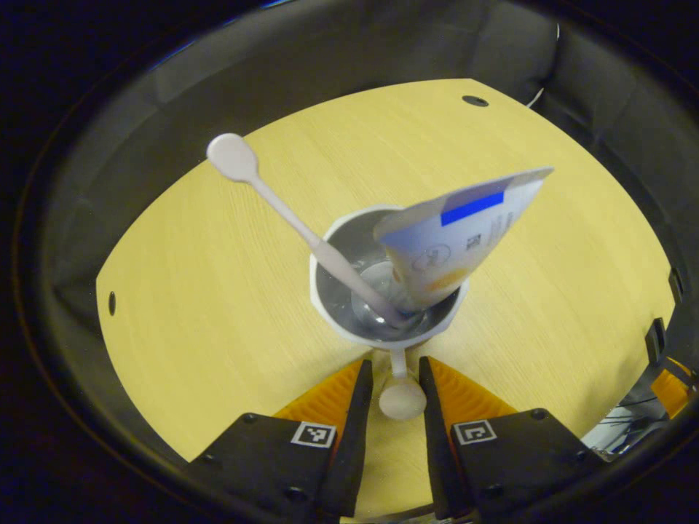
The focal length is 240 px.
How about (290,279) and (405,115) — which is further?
(405,115)

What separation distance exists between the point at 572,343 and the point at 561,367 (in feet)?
0.108

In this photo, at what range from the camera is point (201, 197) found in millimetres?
340

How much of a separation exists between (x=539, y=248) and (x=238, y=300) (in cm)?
34.3

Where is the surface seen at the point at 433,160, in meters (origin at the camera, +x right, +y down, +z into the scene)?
(0.101, -0.147, 0.254)

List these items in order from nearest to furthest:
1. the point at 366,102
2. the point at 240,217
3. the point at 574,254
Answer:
1. the point at 574,254
2. the point at 240,217
3. the point at 366,102

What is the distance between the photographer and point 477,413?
6.7 centimetres

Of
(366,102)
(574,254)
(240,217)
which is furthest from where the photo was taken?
(366,102)

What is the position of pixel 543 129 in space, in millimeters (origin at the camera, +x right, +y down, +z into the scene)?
(359, -306, 258)

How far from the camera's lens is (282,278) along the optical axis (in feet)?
0.777

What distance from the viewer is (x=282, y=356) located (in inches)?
8.11

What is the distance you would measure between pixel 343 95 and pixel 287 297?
49.1 cm

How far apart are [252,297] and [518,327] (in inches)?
10.81

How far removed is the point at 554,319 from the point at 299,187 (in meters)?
0.341

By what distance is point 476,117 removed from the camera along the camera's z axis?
0.289 meters

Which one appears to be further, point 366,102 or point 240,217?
point 366,102

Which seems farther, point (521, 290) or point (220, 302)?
point (220, 302)

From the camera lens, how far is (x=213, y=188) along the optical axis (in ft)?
1.113

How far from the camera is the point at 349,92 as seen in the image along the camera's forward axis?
39.2 centimetres

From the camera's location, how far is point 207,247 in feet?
0.937

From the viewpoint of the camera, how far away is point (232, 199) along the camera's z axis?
0.309 metres

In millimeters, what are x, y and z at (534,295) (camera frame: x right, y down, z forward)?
(181, 38, 176)

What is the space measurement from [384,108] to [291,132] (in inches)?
6.77
